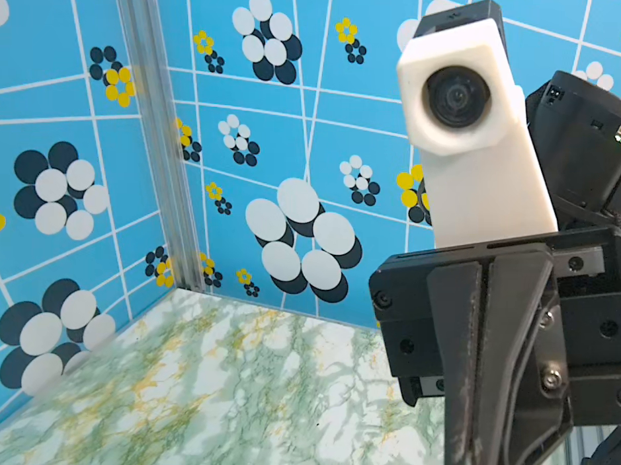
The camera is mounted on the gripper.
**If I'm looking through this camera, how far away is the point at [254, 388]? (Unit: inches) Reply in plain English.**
Relative to the camera, the point at [254, 388] sits at a depth of 27.1 inches.

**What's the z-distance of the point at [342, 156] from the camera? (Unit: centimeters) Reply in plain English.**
From where the picture was taken, the point at [342, 156] is about 73.2 centimeters away.

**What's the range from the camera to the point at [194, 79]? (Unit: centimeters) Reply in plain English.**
The range from the camera to the point at [194, 79] is 78.9 centimeters.

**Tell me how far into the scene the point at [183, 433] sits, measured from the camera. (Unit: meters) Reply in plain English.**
From where the picture was taken, the point at [183, 433] is about 0.633 meters away.

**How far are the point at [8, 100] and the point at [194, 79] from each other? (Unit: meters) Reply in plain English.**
The distance of the point at [8, 100] from the point at [194, 79] is about 0.232 meters.

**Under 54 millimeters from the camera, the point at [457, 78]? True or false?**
False.

